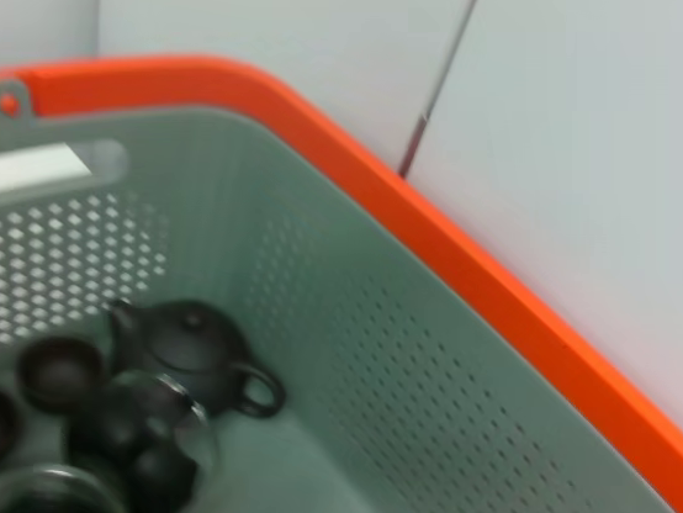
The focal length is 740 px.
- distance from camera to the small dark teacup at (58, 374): 43 cm
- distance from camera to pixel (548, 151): 31 cm
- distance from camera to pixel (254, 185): 41 cm
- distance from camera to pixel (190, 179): 41 cm
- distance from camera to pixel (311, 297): 42 cm
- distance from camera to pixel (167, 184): 41 cm
